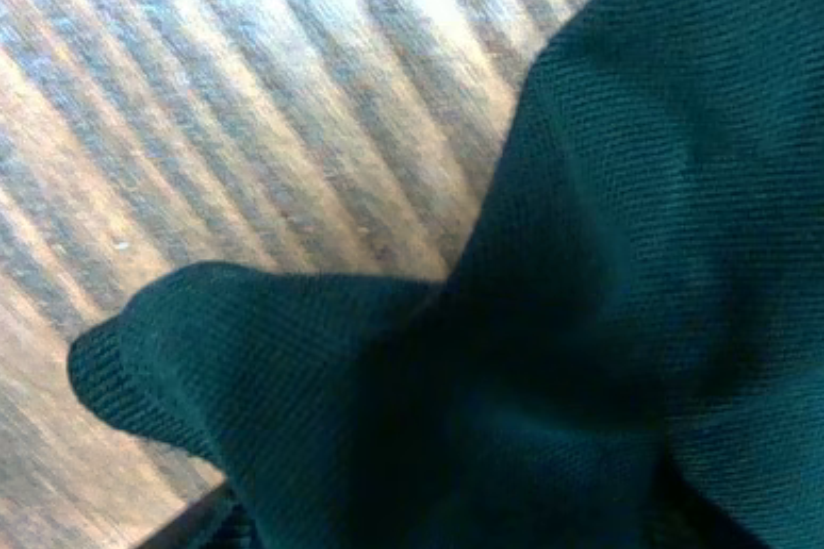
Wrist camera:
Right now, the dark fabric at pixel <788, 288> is 53 mm from the gripper tips.
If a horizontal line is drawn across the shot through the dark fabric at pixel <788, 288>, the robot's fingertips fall below it.
